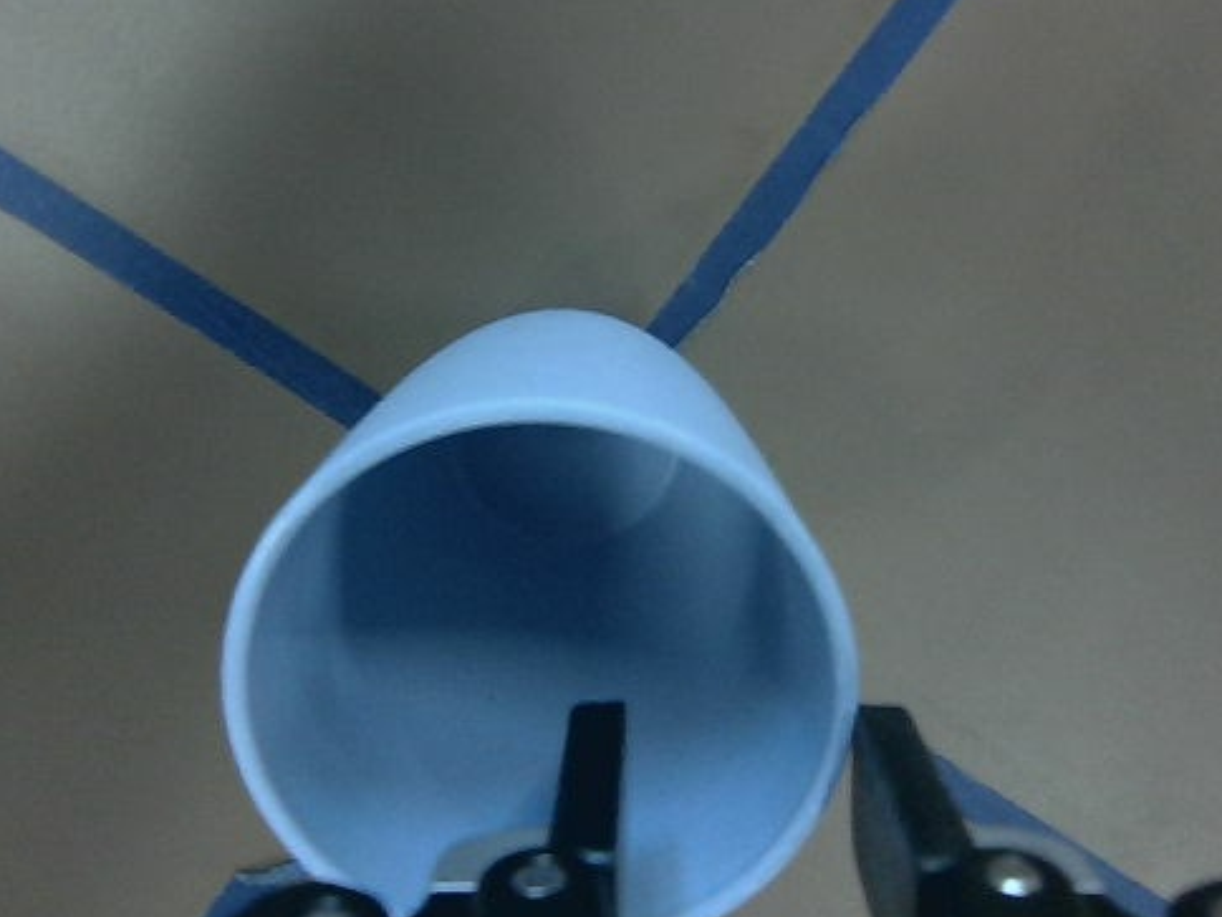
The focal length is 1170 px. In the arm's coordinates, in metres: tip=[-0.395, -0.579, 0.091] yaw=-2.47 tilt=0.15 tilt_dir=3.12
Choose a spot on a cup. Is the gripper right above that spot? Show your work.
Cup: at (551, 526)
Going straight down, the gripper lands at: (679, 608)
Offset right in the picture: about -0.023 m
Offset up in the picture: about 0.004 m
Picture right, in the arm's axes = (cos(yaw), sin(yaw)) = (cos(-2.47), sin(-2.47)) = (-0.783, -0.622)
Picture up, in the arm's axes = (-sin(yaw), cos(yaw)) = (0.622, -0.783)
Move = offset right * picture right + offset up * picture up = -0.023 * (-0.783, -0.622) + 0.004 * (0.622, -0.783) = (0.020, 0.011) m
Target = tip + move = (-0.395, -0.579) + (0.020, 0.011) = (-0.375, -0.568) m
Length of the move = sqrt(0.020^2 + 0.011^2) = 0.023 m
Lined up (within 0.02 m)? 0.023 >= 0.02, so no
